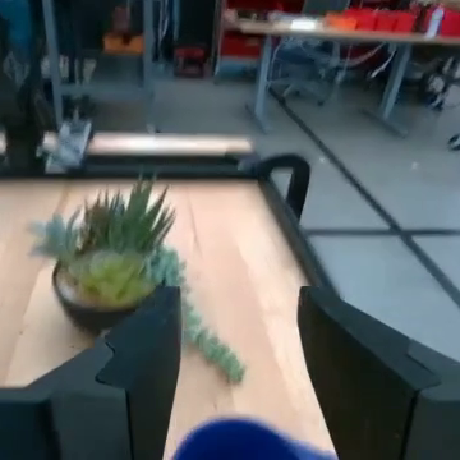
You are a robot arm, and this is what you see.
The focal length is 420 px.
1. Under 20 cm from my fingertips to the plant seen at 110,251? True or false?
false
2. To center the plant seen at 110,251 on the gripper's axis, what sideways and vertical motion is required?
left 9.0 cm / down 8.9 cm
